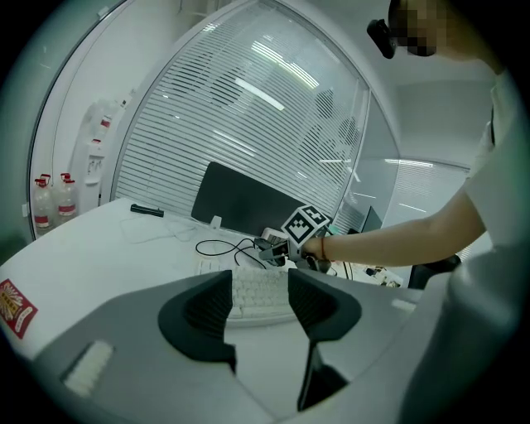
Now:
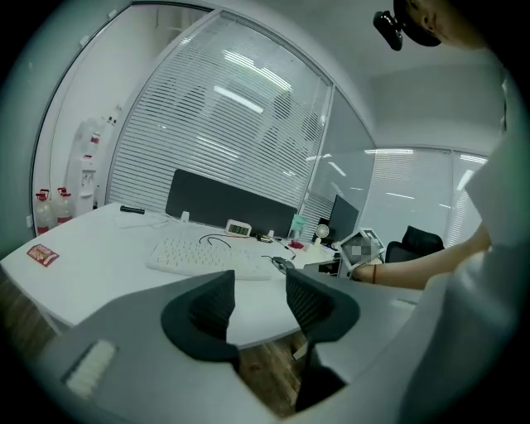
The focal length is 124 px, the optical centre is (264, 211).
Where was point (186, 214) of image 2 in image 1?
[218, 219]
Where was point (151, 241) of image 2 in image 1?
[179, 264]
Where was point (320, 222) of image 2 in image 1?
[349, 232]
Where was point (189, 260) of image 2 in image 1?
[250, 300]
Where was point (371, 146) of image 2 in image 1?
[395, 156]
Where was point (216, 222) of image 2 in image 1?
[251, 230]
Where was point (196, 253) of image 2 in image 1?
[254, 286]
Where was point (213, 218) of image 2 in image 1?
[247, 224]
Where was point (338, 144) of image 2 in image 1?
[370, 151]
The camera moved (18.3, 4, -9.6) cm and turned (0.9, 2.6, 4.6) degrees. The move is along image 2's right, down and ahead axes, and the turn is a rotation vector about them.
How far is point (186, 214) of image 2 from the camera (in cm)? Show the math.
Same point in image 1: (218, 219)
Lens distortion: too large to triangulate
Depth ≈ 57.2 cm
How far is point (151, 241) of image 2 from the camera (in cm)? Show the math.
Same point in image 1: (179, 264)
Lens distortion: too large to triangulate
Depth ≈ 32.4 cm
